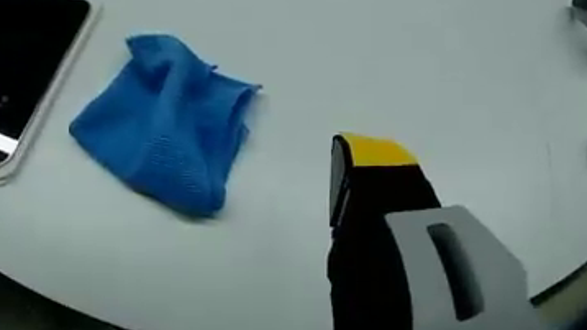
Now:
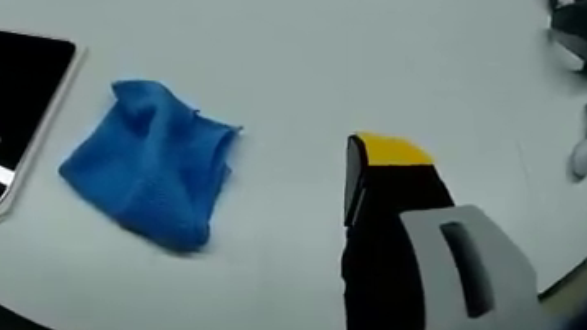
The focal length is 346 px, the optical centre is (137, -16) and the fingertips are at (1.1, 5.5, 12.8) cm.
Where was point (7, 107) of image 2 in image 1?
[18, 67]
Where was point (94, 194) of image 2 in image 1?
[104, 155]
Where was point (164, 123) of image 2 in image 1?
[180, 80]
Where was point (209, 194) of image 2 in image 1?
[225, 156]
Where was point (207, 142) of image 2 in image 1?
[224, 100]
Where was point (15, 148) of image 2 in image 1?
[24, 107]
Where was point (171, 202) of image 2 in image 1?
[185, 164]
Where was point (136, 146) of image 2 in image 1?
[150, 104]
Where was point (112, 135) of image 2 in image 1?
[125, 92]
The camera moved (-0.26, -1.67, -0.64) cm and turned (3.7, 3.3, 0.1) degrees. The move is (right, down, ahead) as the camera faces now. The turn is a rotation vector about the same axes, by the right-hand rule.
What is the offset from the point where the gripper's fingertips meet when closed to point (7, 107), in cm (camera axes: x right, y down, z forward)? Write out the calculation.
In image 1: (18, 67)
Lens distortion: too large to triangulate
Estimated depth: about 24.0 cm
Right of the camera: about -9.9 cm
Down from the camera: about 9.4 cm
Offset = (right, down, depth) - fingertips = (-9.9, 9.4, 24.0) - (1.1, 5.5, 12.8) = (-11.0, 3.9, 11.2) cm
Between the fingers? no
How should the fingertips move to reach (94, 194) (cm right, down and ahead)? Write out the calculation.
In image 1: (104, 155)
Lens distortion: too large to triangulate
Estimated depth: about 17.6 cm
Right of the camera: about -2.5 cm
Down from the camera: about 12.4 cm
Offset = (right, down, depth) - fingertips = (-2.5, 12.4, 17.6) - (1.1, 5.5, 12.8) = (-3.6, 6.9, 4.8) cm
Between the fingers? no
